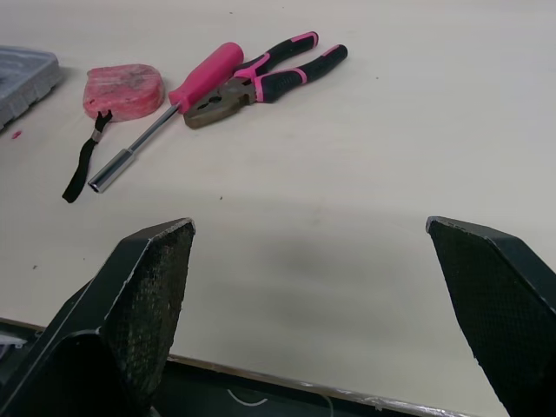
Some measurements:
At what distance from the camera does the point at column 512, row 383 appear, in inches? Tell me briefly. Somewhere near 2.6 inches.
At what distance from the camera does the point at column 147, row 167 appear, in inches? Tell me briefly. Somewhere near 9.5 inches.
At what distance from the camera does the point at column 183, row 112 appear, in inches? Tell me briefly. Somewhere near 10.4 inches.
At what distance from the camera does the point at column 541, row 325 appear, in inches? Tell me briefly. Somewhere near 2.3 inches.
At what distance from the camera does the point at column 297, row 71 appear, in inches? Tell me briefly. Somewhere near 10.6 inches.
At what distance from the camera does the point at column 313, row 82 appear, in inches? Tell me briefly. Somewhere near 12.0 inches.
